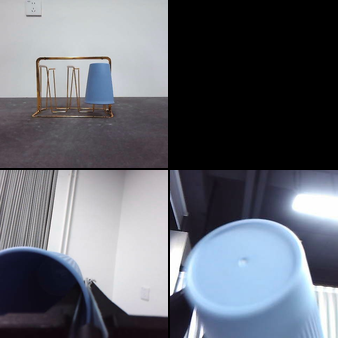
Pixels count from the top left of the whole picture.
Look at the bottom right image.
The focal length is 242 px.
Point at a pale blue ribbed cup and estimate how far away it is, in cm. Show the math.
Location: (253, 289)
Endpoints: (198, 314), (312, 288)
Apparent size = √((312 − 198)² + (314 − 288)²) = 117 px
Real size ≈ 4.7 cm
Depth = focal length × real size / apparent size = 242 × 4.7 / 117 = 9.7 cm
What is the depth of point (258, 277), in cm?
9.7
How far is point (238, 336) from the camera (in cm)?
9.2
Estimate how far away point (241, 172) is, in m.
2.660
